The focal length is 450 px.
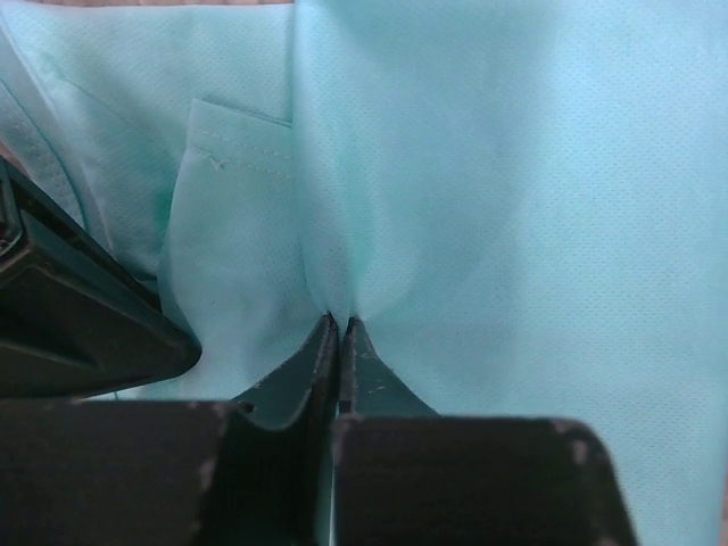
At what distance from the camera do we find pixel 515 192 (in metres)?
0.14

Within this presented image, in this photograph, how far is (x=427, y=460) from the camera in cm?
3.1

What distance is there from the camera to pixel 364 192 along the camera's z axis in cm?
14.4

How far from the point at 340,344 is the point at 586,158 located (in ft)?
0.31

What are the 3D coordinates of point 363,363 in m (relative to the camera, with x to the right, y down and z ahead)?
(0.000, 0.020, 0.100)

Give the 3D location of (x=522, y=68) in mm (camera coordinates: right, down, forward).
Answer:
(49, -63, 135)

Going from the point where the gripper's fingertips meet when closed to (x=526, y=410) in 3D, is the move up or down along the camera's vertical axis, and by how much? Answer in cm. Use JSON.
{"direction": "down", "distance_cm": 2.7}

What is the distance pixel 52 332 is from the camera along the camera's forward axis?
115mm

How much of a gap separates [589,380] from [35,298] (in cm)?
16.1

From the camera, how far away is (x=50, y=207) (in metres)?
0.13

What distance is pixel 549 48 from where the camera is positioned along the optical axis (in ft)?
0.44

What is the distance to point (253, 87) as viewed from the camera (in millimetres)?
145

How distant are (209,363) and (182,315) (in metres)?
0.02

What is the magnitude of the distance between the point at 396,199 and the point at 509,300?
49mm

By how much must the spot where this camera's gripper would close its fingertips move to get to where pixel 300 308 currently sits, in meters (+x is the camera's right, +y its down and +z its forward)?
(-0.015, -0.006, 0.003)

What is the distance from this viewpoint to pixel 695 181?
134 mm

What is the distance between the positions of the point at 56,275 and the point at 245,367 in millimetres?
69

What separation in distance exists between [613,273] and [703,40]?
0.234 feet

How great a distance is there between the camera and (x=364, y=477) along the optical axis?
0.03 metres

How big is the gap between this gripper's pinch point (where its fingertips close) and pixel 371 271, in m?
0.02

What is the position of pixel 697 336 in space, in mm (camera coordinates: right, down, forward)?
(107, 19, 140)

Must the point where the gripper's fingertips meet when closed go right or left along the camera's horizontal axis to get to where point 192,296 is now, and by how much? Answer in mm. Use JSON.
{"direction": "left", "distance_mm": 52}
